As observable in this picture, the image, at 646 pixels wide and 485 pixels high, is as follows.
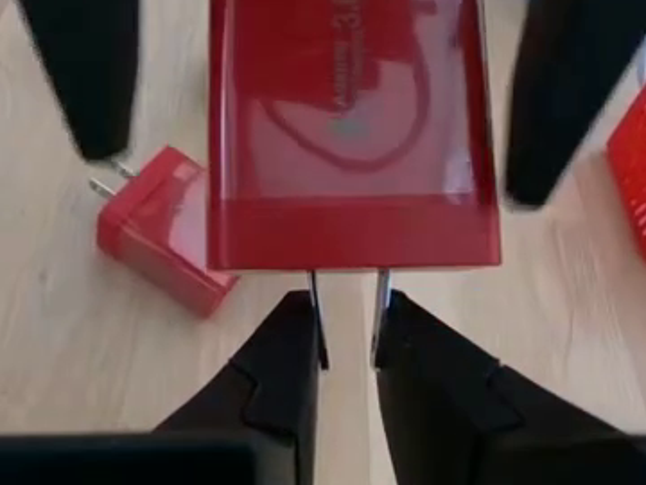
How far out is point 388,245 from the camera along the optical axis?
87 millimetres

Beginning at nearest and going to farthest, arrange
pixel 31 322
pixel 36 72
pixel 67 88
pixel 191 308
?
pixel 67 88 → pixel 31 322 → pixel 191 308 → pixel 36 72

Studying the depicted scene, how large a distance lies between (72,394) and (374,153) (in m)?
0.156

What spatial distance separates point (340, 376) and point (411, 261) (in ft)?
0.501

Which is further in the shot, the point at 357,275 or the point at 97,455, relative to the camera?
the point at 357,275

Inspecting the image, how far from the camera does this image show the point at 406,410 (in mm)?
84

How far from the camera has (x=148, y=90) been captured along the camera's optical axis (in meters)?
0.271

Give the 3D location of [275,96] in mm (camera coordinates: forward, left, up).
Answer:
(87, 7, 22)

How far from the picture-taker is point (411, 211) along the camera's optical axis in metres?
0.087

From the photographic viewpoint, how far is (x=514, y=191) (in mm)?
84

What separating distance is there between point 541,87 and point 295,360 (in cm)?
4.7

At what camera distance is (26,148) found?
233 mm

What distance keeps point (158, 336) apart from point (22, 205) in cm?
7.6

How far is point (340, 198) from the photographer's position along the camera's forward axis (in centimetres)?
8.6

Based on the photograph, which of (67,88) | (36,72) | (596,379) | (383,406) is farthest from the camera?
(596,379)

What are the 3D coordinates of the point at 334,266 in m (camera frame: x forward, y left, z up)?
(0.086, -0.002, -0.003)

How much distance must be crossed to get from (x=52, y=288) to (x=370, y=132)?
6.53 inches

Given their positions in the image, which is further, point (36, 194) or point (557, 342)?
point (557, 342)

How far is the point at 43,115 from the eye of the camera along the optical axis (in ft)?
0.802

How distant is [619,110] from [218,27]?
1.249 ft

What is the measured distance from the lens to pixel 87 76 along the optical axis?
7.5 centimetres

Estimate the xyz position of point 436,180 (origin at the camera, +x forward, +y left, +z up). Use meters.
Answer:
(0.088, -0.017, 0.009)

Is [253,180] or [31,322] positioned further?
[31,322]
